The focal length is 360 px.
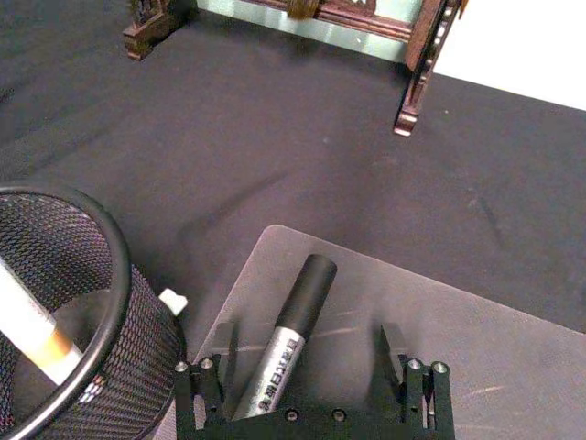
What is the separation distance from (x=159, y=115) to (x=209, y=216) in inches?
4.41

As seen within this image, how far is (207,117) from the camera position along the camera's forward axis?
291 mm

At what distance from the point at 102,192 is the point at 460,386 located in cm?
24.6

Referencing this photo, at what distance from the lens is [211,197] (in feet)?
0.806

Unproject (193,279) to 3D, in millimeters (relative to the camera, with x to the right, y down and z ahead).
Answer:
(-57, 35, 212)

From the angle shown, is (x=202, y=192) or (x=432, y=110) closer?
(x=202, y=192)

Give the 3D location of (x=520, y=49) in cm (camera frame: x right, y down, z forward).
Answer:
(18.9, -14.1, 29.4)

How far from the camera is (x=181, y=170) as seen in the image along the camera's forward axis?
0.258m

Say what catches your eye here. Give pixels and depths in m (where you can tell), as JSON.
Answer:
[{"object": "water-based marker", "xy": [284, 336]}, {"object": "translucent grey mat", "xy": [476, 348], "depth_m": 0.194}, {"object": "pen holder", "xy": [111, 275]}]

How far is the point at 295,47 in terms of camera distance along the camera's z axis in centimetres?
34.9

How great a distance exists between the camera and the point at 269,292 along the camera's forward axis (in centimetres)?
20.8

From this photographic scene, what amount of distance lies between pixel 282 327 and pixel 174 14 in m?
0.322

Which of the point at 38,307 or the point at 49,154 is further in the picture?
the point at 49,154

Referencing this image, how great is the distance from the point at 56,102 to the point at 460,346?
0.345 m

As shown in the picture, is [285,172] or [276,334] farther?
[285,172]

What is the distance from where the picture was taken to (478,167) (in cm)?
27.0

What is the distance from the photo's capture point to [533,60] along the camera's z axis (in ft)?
0.972

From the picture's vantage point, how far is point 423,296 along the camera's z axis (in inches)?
8.26
